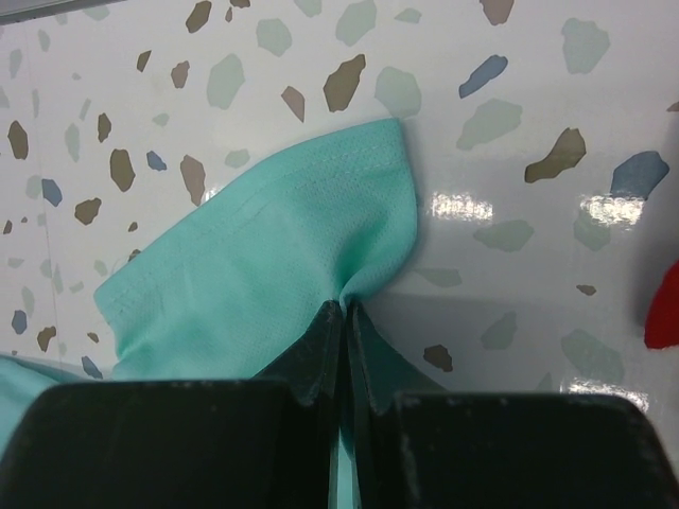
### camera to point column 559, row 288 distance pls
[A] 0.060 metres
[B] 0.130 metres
B

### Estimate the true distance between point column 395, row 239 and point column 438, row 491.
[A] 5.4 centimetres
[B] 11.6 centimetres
B

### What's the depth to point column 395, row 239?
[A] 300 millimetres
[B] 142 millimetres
B

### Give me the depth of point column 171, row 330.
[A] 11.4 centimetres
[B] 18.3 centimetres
B

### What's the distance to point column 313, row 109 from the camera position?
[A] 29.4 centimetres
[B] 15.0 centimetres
B

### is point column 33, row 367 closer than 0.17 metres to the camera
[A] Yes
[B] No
B

